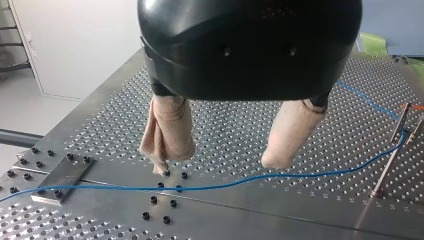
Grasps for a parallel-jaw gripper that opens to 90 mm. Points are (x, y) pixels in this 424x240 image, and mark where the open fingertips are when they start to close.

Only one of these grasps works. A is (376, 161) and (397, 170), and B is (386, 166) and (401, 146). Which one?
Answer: B

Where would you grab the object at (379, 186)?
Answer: [[384, 152], [403, 161]]

